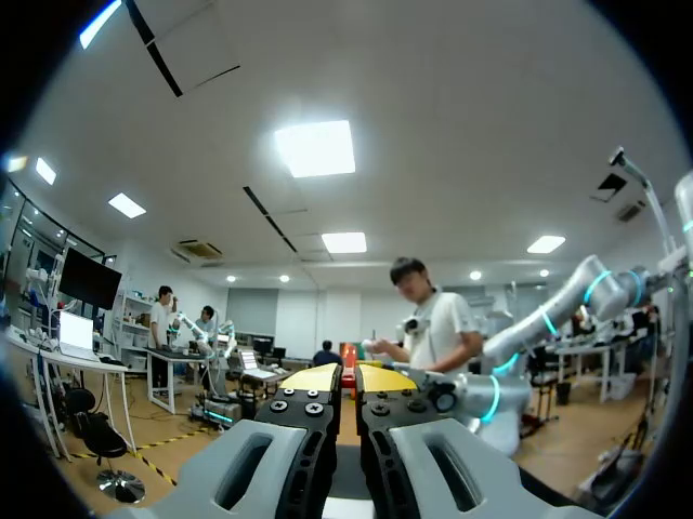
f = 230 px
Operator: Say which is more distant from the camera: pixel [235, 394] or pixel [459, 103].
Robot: pixel [235, 394]
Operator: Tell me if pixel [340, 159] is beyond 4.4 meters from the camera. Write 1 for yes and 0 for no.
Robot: 0
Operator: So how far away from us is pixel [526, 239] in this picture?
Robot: 3.16 meters
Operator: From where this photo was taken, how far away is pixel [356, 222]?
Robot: 2.91 meters
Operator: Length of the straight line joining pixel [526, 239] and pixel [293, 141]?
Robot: 3.91 meters
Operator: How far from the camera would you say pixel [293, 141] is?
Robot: 1.58 meters
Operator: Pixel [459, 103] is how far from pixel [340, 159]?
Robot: 1.10 meters
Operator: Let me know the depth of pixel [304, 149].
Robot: 1.68 meters
